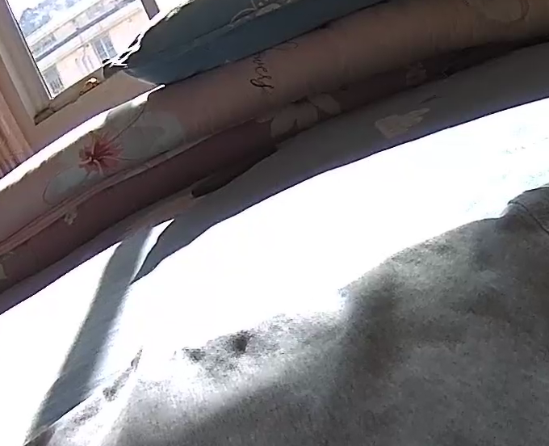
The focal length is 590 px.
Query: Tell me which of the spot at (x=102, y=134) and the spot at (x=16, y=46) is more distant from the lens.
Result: the spot at (x=16, y=46)
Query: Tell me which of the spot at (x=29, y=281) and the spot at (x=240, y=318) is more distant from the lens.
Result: the spot at (x=29, y=281)
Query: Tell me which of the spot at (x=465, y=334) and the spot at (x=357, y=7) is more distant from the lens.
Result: the spot at (x=357, y=7)
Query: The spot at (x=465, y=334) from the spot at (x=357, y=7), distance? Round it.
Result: approximately 0.86 m
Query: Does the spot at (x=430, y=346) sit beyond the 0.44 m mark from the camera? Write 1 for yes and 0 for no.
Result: 0
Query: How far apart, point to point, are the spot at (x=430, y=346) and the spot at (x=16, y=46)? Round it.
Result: approximately 2.92 m
